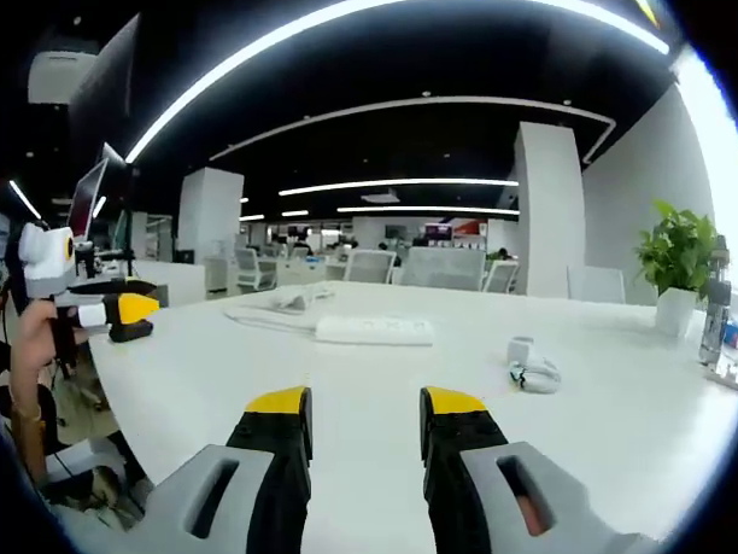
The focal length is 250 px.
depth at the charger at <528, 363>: 0.290 m
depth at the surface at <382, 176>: 4.409 m
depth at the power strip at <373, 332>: 0.417 m
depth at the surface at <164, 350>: 0.275 m
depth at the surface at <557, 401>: 0.201 m
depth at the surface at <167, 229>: 4.013 m
